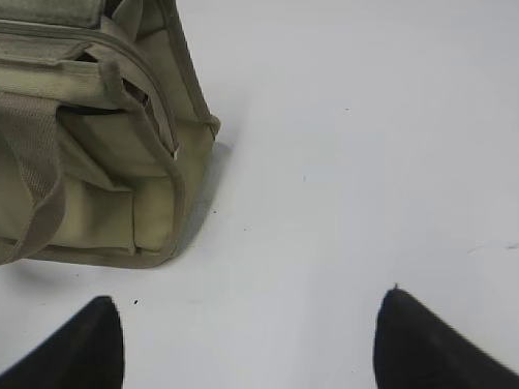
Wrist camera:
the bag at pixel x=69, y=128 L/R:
left
